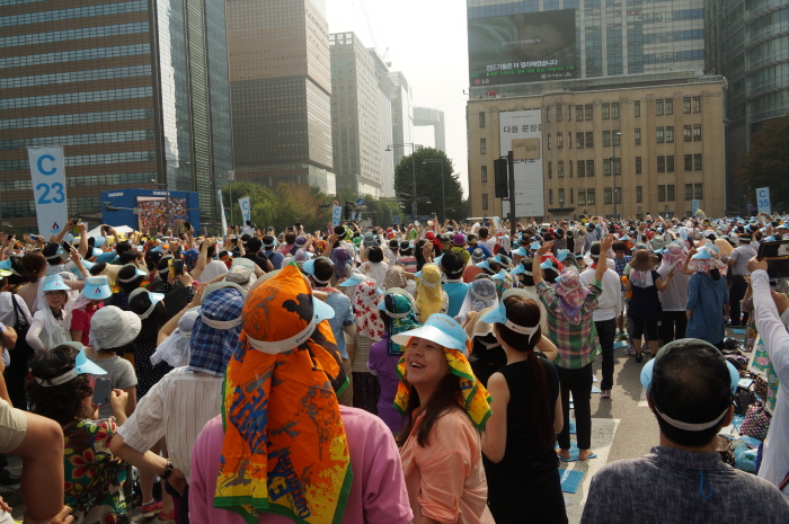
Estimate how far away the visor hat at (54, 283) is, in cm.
500.0
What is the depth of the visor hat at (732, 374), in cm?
148.0
